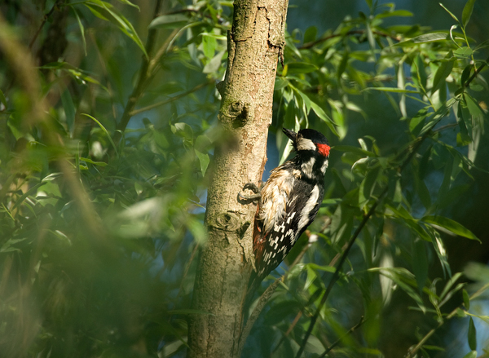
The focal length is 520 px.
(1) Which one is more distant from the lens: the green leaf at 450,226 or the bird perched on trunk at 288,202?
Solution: the bird perched on trunk
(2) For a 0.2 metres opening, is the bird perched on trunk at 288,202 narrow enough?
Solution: yes
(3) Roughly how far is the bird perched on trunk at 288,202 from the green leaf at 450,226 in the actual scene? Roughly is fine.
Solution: 0.20 metres
